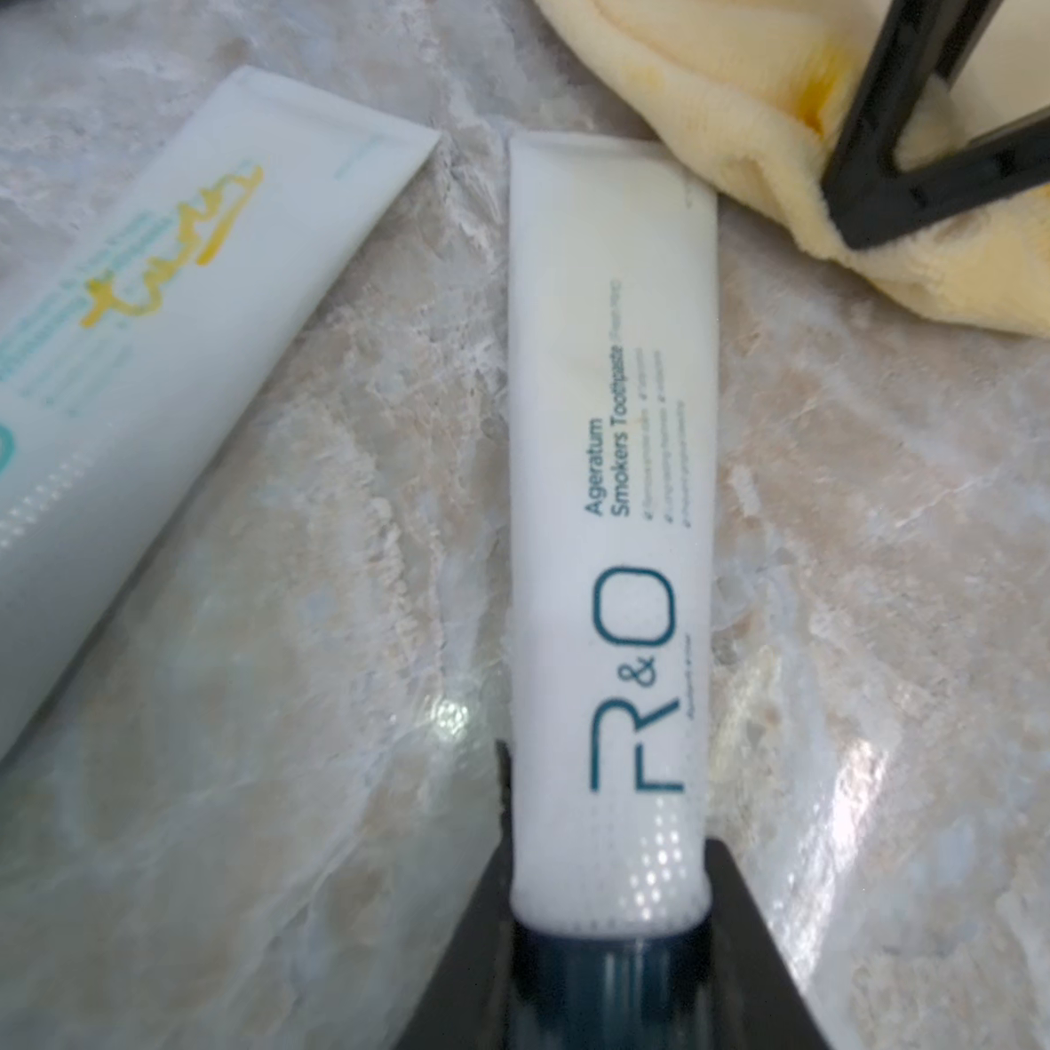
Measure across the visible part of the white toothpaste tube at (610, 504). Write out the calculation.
Actual size: about 14.6 cm
Edge pixels: (606, 938), (615, 140)
Size in the image = sqrt((615 - 606)^2 + (938 - 140)^2) = 798 px
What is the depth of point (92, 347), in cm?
9.2
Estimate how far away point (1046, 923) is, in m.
0.107
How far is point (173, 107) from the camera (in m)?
0.133
